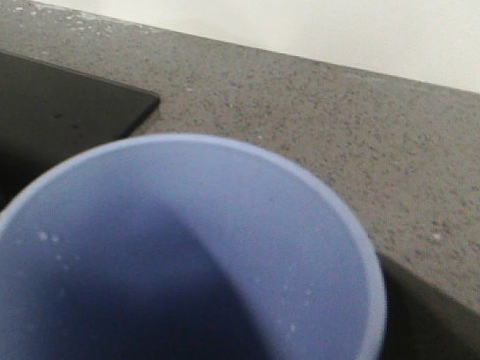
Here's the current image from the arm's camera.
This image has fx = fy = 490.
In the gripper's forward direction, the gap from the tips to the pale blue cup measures 2.4cm.
